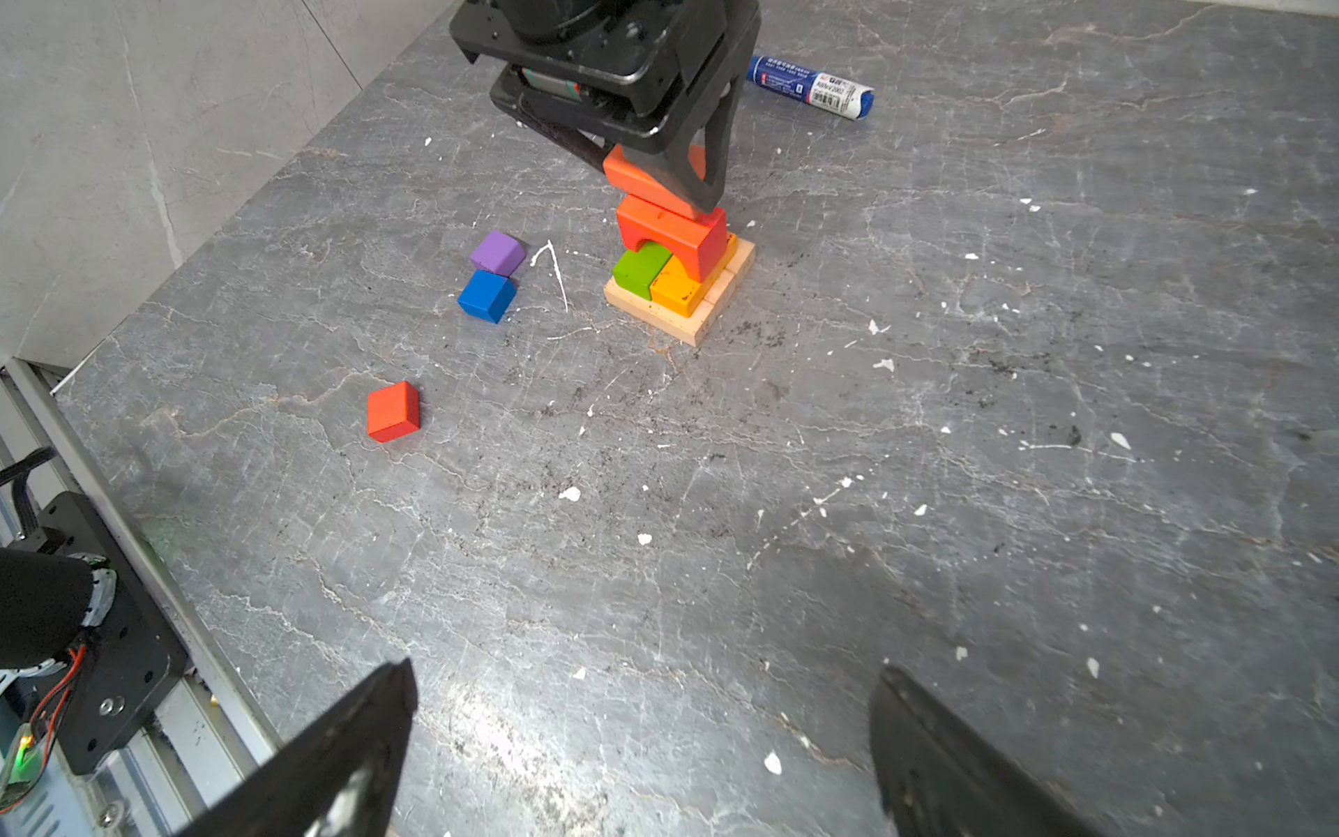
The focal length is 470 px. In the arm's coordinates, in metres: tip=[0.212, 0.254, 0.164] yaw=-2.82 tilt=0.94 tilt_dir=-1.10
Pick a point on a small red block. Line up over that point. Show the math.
Small red block: at (392, 405)
Spot straight below the gripper: (698, 674)
Error right in the picture ≈ -0.192 m
Error up in the picture ≈ 0.151 m
Picture right, in the arm's axes = (cos(yaw), sin(yaw)) = (cos(-2.82), sin(-2.82)) = (-0.949, -0.316)
Picture up, in the arm's axes = (-sin(yaw), cos(yaw)) = (0.316, -0.949)
Move = error right * picture right + error up * picture up = -0.192 * (-0.949, -0.316) + 0.151 * (0.316, -0.949) = (0.230, -0.083) m
Goal = tip + move = (0.212, 0.254) + (0.230, -0.083) = (0.442, 0.171) m
Length of the move = sqrt(0.230^2 + (-0.083)^2) = 0.245 m
Lined up before the move (within 0.02 m)? 0.245 >= 0.02, so no
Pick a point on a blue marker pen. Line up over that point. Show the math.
Blue marker pen: at (806, 85)
Spot straight below the gripper: (698, 674)
Error right in the picture ≈ 0.108 m
Error up in the picture ≈ 0.372 m
Picture right, in the arm's axes = (cos(yaw), sin(yaw)) = (cos(-2.82), sin(-2.82)) = (-0.949, -0.316)
Picture up, in the arm's axes = (-sin(yaw), cos(yaw)) = (0.316, -0.949)
Move = error right * picture right + error up * picture up = 0.108 * (-0.949, -0.316) + 0.372 * (0.316, -0.949) = (0.015, -0.387) m
Goal = tip + move = (0.212, 0.254) + (0.015, -0.387) = (0.227, -0.133) m
Length of the move = sqrt(0.015^2 + (-0.387)^2) = 0.387 m
Lined up before the move (within 0.02 m)? 0.387 >= 0.02, so no
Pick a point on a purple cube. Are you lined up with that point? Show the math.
Purple cube: at (499, 254)
Spot straight below the gripper: (698, 674)
Error right in the picture ≈ -0.130 m
Error up in the picture ≈ 0.262 m
Picture right, in the arm's axes = (cos(yaw), sin(yaw)) = (cos(-2.82), sin(-2.82)) = (-0.949, -0.316)
Picture up, in the arm's axes = (-sin(yaw), cos(yaw)) = (0.316, -0.949)
Move = error right * picture right + error up * picture up = -0.130 * (-0.949, -0.316) + 0.262 * (0.316, -0.949) = (0.206, -0.208) m
Goal = tip + move = (0.212, 0.254) + (0.206, -0.208) = (0.418, 0.046) m
Length of the move = sqrt(0.206^2 + (-0.208)^2) = 0.293 m
Lined up (within 0.02 m)? 0.293 >= 0.02, so no
